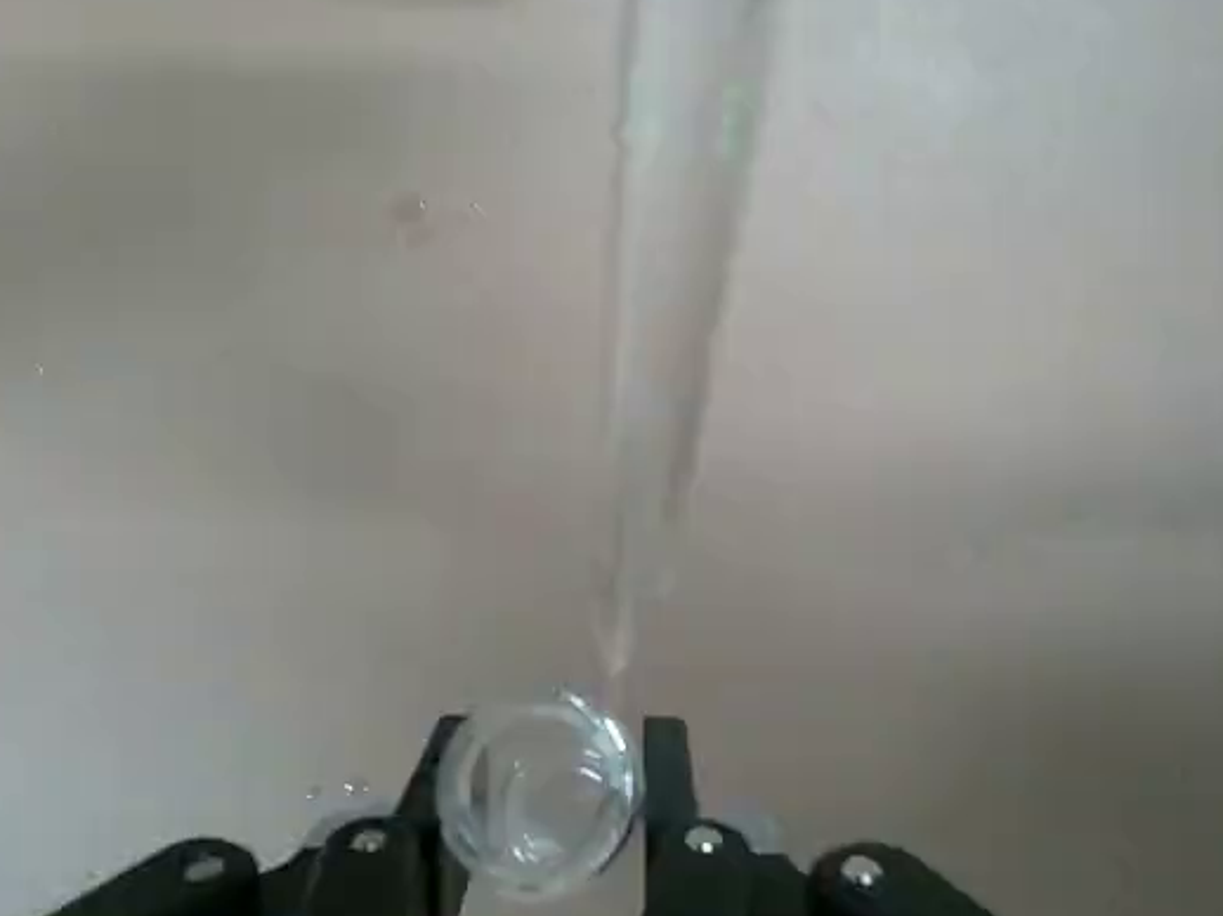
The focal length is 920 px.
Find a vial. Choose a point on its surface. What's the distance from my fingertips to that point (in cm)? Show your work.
Where the fingertips would meet: at (564, 765), depth ~ 15.6 cm
Vial: at (541, 792), depth ~ 13.2 cm
Ahead = object depth - fingertip depth = 13.2 - 15.6 = -2.4 cm
Right of the fingertips ~ -0.2 cm
Down from the fingertips ~ -0.4 cm
Total distance = sqrt(ahead**2 + right**2 + down**2) = sqrt((-2.4)**2 + (-0.2)**2 + (-0.4)**2) = 2.4 cm
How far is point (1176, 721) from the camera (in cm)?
29.3
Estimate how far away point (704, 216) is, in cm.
32.3
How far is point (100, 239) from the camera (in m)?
0.325
